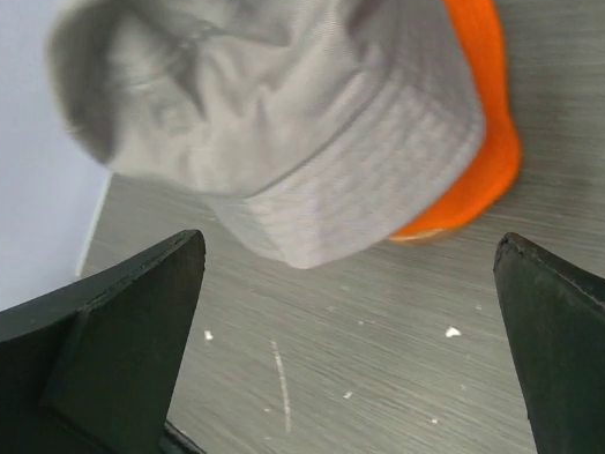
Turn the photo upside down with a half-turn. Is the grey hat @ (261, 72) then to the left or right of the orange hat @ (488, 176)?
right

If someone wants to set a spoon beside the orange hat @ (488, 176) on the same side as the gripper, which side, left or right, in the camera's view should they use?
left

